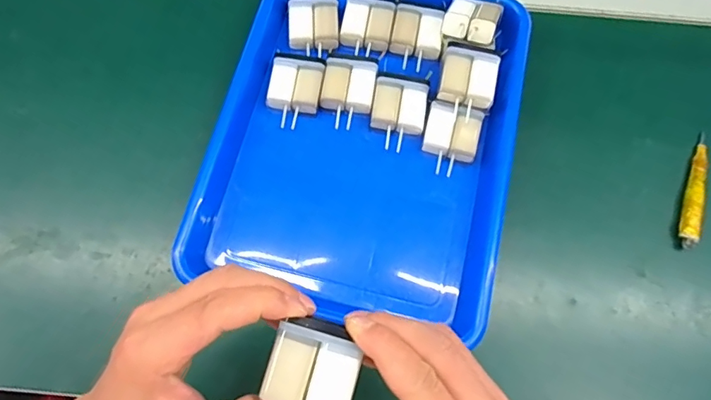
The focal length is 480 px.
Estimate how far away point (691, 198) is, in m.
0.430
